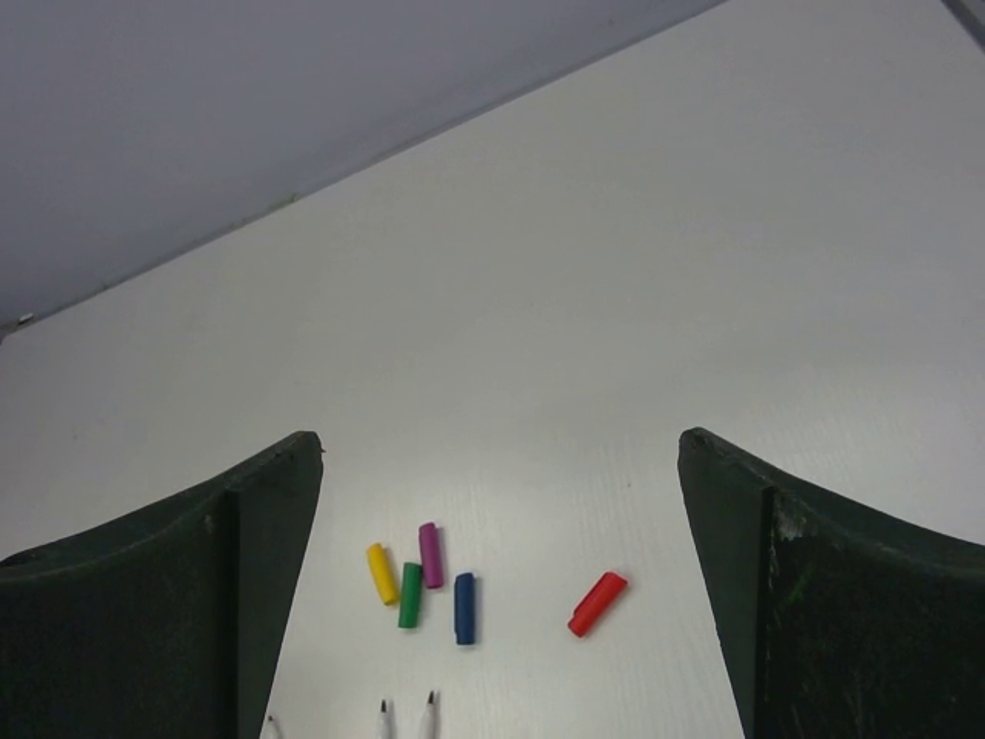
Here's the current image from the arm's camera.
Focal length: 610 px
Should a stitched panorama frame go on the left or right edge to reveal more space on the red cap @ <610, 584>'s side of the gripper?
right
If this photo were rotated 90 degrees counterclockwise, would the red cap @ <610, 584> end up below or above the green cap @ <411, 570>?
above
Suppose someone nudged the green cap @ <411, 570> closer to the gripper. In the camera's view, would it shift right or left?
right
